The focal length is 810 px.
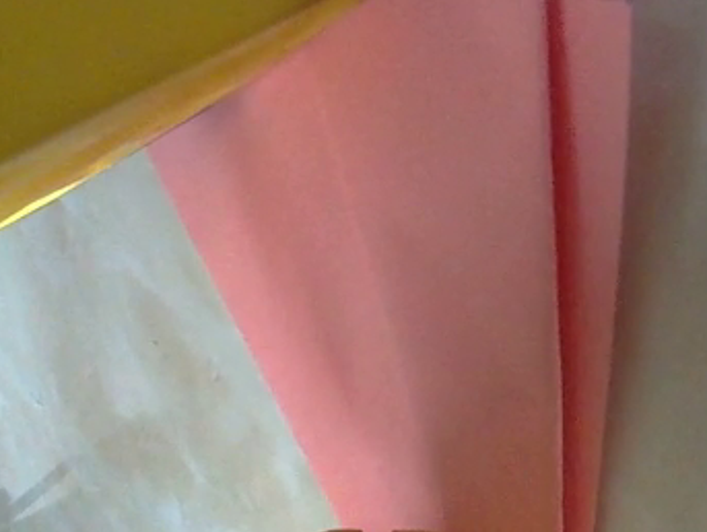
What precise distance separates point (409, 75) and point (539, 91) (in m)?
0.014

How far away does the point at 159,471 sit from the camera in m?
0.161

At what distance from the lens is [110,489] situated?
0.190 m

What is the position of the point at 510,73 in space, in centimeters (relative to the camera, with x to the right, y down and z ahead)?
(1.3, -1.6, 6.7)

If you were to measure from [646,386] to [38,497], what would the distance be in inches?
9.01

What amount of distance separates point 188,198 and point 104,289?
4.9 cm

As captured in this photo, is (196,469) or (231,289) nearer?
(231,289)

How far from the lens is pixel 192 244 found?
4.81 inches

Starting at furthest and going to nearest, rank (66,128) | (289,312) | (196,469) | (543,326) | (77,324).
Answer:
(77,324) → (196,469) → (289,312) → (543,326) → (66,128)

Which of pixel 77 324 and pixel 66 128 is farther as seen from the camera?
pixel 77 324

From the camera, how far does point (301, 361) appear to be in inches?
4.14

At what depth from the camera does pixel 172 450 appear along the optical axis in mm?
154

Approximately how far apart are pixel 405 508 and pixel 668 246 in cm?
5.0

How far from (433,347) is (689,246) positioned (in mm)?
31

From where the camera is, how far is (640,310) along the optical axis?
6.6cm

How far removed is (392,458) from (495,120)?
0.045m

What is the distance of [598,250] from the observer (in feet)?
0.220

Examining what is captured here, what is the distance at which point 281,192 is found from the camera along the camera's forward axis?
9.7 cm

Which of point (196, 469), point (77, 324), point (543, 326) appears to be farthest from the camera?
point (77, 324)

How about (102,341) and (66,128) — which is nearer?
(66,128)

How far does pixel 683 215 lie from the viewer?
6.0cm

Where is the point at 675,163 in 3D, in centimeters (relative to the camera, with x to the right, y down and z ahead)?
(2.4, -0.8, 6.0)

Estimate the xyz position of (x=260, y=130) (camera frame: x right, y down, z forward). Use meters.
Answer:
(-0.011, -0.016, 0.096)
